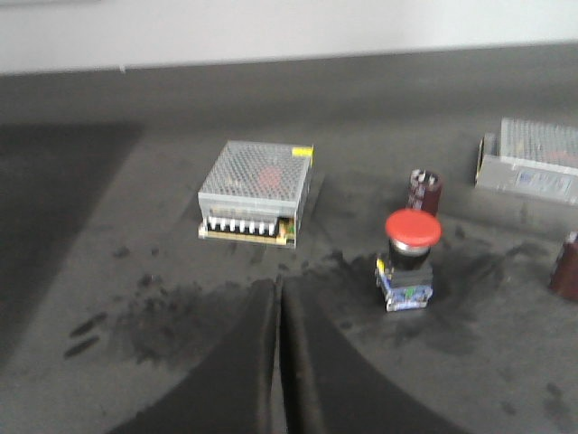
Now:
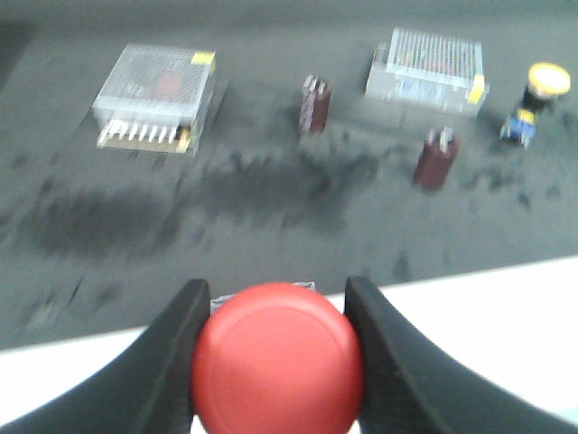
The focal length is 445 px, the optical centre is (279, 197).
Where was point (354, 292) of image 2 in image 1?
on the gripper
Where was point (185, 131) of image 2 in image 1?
[284, 223]
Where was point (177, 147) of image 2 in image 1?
[277, 239]
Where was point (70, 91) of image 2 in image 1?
[173, 185]
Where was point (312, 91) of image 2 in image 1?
[420, 186]
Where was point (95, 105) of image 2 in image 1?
[196, 199]
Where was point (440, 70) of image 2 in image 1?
[563, 162]
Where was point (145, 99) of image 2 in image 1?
[246, 191]
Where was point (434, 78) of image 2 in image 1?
[558, 170]
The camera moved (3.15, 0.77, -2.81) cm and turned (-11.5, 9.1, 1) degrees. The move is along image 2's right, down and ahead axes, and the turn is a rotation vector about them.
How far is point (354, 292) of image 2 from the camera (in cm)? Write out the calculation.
Same point in image 1: it moves with the camera, so can't triangulate
Depth ~ 10.8 cm
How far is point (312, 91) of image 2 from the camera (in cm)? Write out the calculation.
Same point in image 1: (420, 186)
Lens distortion: small
Corrected for the turn = (420, 186) rotated by (11.5, -9.1, -1) degrees = (347, 95)
Disparity in x = 347 - 312 = 35 px
Pixels from centre = 347 - 279 = 68 px
Depth = (focal length * move right - pixels from centre * move ahead) / disparity = (445 * 3.15 - 68 * (-2.81)) / 35 = (1401.75 - (-191.08)) / 35 = 1592.83 / 35 = 45.5 cm
